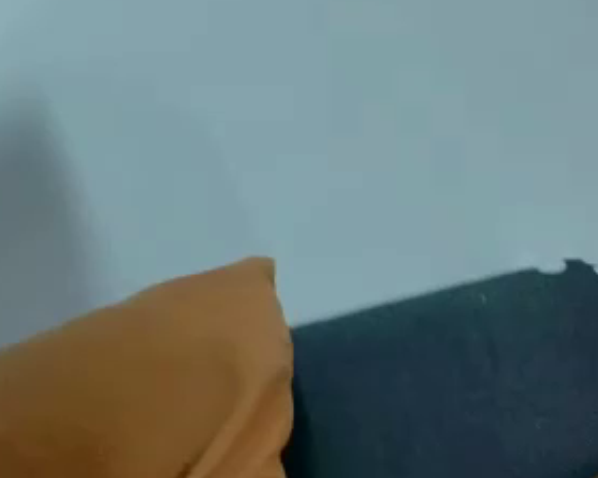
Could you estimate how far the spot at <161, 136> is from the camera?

0.340m

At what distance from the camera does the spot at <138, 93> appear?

0.348m

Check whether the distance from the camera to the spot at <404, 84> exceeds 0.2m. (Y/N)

Y

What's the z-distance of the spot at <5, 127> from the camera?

0.327m

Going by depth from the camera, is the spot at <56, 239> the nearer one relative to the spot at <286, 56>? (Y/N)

Y

